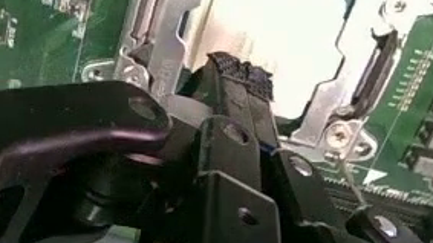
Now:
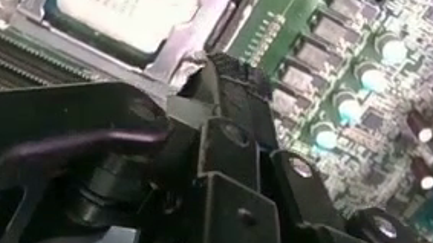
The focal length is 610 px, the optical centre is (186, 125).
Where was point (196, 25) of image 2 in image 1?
[342, 80]
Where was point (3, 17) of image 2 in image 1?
hidden
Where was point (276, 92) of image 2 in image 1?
out of view
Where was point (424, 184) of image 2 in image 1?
out of view
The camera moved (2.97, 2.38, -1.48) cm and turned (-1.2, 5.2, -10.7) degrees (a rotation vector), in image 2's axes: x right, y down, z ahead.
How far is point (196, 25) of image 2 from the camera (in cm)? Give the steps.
Match in image 1: (342, 80)
Lens distortion: small
With the camera's turn undone = (342, 80) rotated by (1.2, -5.2, 10.7) degrees = (291, 92)
Disparity in x = 291 - 196 = 95 px
Pixels from centre = 291 - 186 = 105 px
Depth = (focal length × move right - pixels from centre × move ahead) / disparity = (610 × 2.97 - 105 × (-1.48)) / 95 = (1811.7 - (-155.4)) / 95 = 1967.1 / 95 = 20.7 cm
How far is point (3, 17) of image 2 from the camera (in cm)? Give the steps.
Match in image 1: hidden, so can't triangulate
Depth ≈ 21.4 cm
